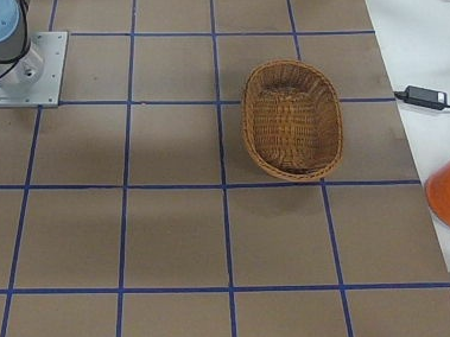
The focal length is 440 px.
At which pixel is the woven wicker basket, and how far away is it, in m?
(299, 100), 1.162 m
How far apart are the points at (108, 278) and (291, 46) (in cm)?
80.7
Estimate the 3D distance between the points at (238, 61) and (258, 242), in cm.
51.8
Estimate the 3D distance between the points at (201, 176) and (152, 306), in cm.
31.9
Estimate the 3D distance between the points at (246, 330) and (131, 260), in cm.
28.3
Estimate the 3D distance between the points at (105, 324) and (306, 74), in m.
0.78
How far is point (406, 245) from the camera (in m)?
0.99
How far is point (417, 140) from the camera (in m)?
1.21
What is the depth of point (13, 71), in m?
1.14
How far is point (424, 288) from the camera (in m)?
0.94
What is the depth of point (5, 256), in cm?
98.2
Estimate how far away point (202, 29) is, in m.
1.31
